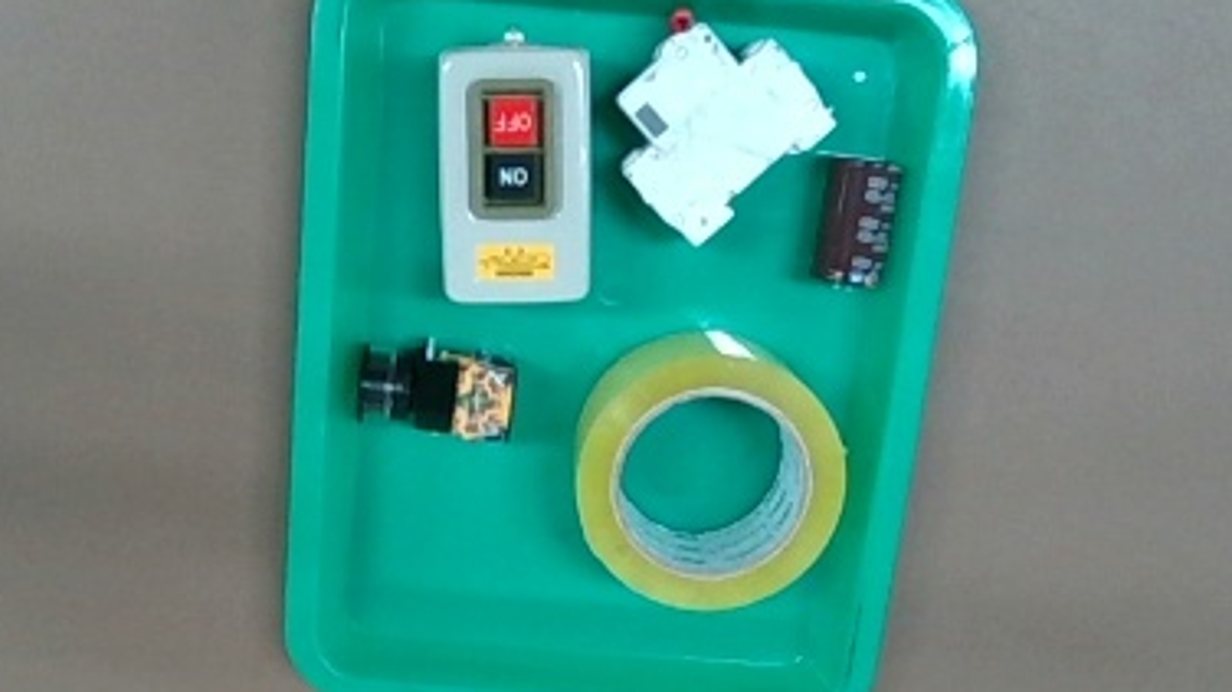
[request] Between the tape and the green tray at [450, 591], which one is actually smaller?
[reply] The tape
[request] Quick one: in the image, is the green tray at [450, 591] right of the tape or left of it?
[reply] Left
